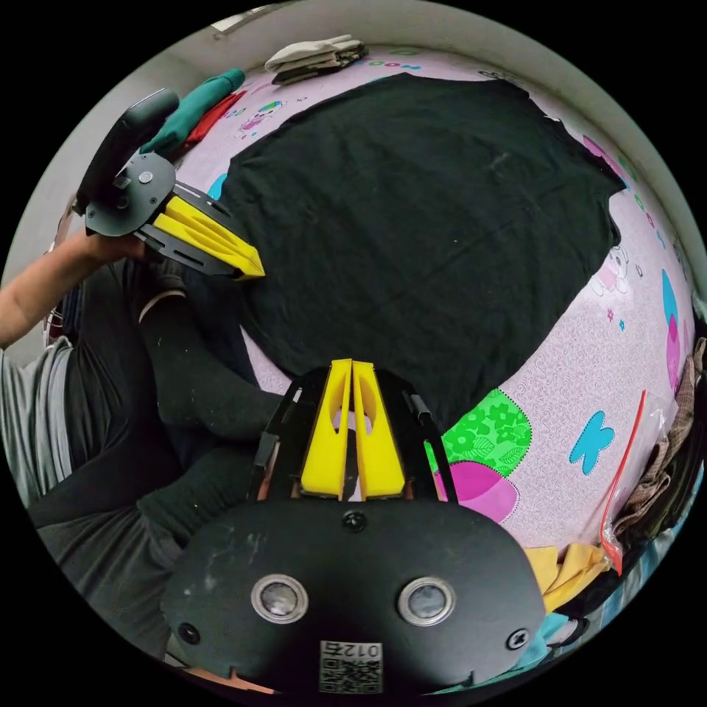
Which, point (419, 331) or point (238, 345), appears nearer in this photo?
point (419, 331)

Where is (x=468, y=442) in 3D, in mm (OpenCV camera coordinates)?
(121, 88, 191)

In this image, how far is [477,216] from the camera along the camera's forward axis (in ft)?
0.562

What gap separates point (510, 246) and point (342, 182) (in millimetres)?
213

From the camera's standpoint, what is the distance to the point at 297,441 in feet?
0.232

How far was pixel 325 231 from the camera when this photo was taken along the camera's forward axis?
21.3 cm

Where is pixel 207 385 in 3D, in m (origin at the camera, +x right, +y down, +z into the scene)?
(-0.155, 0.028, 0.184)

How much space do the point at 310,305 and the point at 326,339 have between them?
0.140 feet

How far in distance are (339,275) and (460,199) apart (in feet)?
0.549

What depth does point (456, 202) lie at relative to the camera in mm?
175

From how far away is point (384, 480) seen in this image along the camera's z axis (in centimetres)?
6.0

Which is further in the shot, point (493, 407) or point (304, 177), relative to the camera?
point (304, 177)

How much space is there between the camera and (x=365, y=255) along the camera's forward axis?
20.4 centimetres

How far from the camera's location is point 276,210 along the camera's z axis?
228 mm

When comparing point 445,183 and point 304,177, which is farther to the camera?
point 304,177

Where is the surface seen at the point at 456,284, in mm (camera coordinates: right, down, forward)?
(101, -74, 185)

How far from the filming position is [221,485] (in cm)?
18.2

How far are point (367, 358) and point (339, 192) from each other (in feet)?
0.673

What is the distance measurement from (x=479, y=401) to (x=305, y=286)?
0.225m

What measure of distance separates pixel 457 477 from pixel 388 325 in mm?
186

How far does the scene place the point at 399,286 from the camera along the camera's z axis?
0.198 metres
